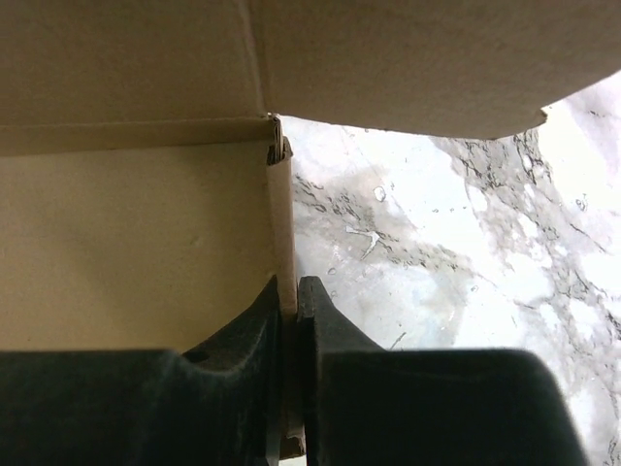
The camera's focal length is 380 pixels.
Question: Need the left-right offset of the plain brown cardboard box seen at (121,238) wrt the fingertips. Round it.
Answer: Left: 7 cm

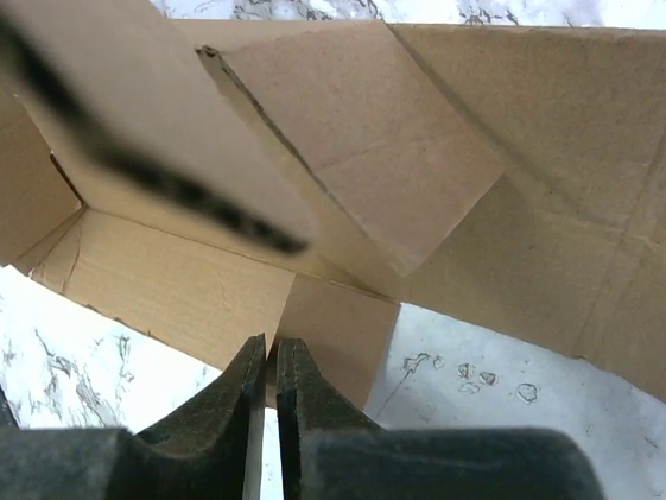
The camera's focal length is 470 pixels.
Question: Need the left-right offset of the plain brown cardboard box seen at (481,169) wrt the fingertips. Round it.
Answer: Right: 5 cm

